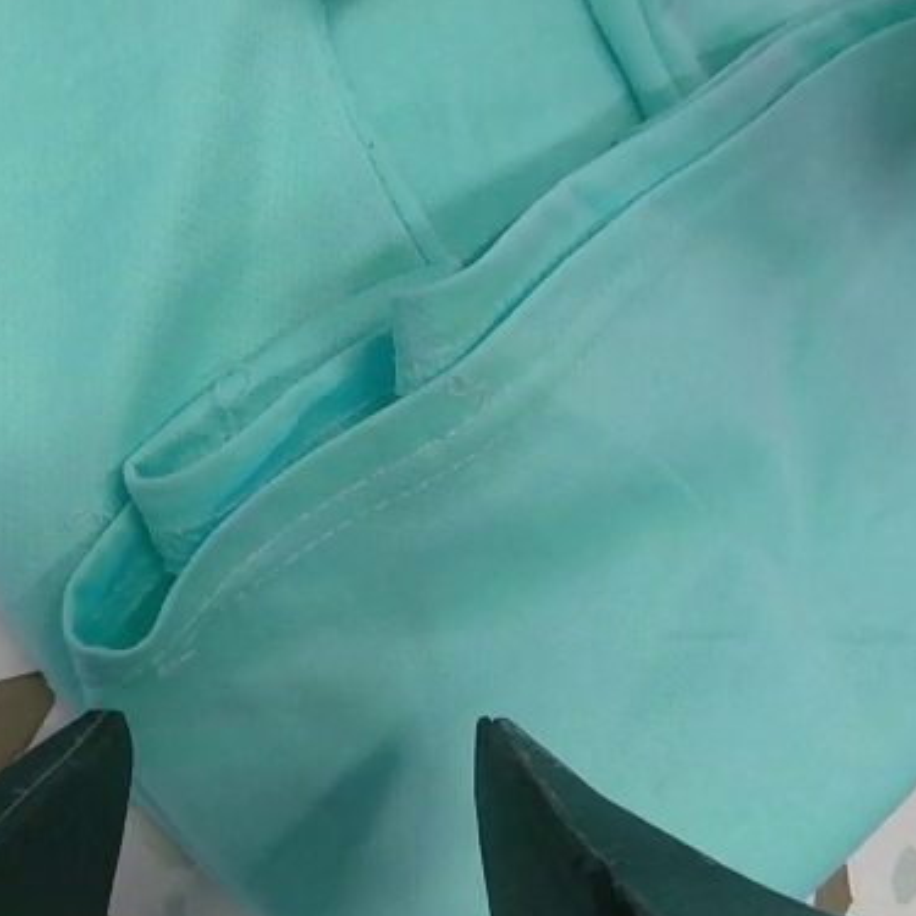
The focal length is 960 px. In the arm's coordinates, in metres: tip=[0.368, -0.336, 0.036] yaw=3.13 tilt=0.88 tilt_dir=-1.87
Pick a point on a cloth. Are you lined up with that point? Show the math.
Cloth: at (372, 374)
Spot straight below the gripper: (272, 720)
Offset right in the picture ≈ 0.017 m
Offset up in the picture ≈ 0.060 m
Picture right, in the arm's axes = (cos(yaw), sin(yaw)) = (cos(3.13), sin(3.13)) = (-1.000, 0.012)
Picture up, in the arm's axes = (-sin(yaw), cos(yaw)) = (-0.012, -1.000)
Move = offset right × picture right + offset up × picture up = 0.017 × (-1.000, 0.012) + 0.060 × (-0.012, -1.000) = (-0.018, -0.060) m
Goal = tip + move = (0.368, -0.336) + (-0.018, -0.060) = (0.350, -0.396) m
Distance to move = √((-0.018)² + (-0.060)²) = 0.063 m
Lined up (within 0.02 m)? 0.063 ≥ 0.02, so no
